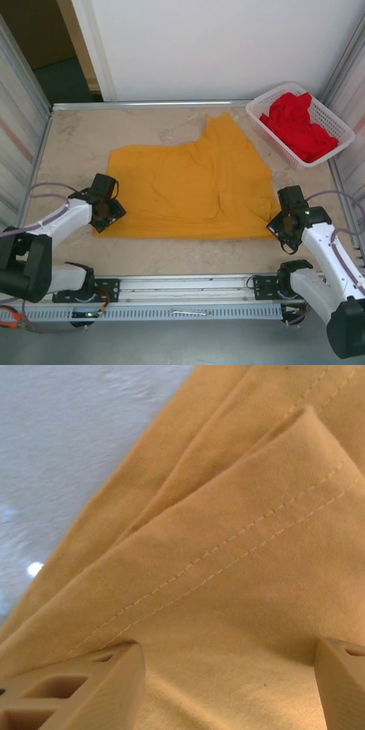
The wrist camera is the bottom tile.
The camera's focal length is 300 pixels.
[INFO] left or right from the gripper to the t-shirt at column 272, row 555: right
[INFO] fingers-to-t-shirt at column 272, row 555 vertical offset, tool frame (m): 0.031 up
[INFO] the t-shirt at column 272, row 555 forward distance from tips along the gripper's pointing direction (m): 0.009
